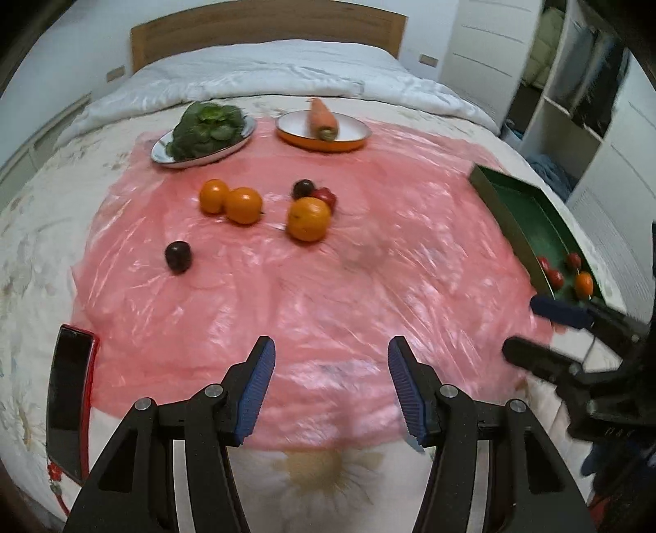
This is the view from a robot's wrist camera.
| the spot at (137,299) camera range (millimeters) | 179 |
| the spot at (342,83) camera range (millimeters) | 583 |
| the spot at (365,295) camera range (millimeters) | 217 |
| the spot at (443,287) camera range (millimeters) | 230 |
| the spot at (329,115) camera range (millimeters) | 367 |
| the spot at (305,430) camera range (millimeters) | 149 |
